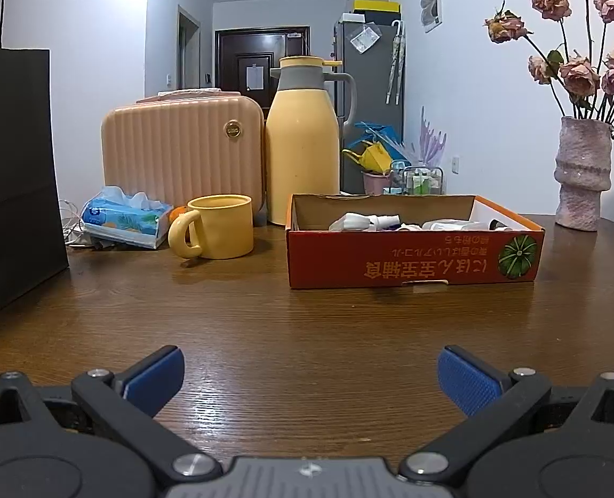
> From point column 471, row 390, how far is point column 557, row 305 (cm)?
37.3
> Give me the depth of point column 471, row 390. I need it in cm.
11.1
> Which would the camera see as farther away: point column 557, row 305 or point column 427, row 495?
point column 557, row 305
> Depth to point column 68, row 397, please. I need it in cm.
8.4
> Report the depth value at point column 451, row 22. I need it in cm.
185.8
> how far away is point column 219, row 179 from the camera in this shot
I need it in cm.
68.5
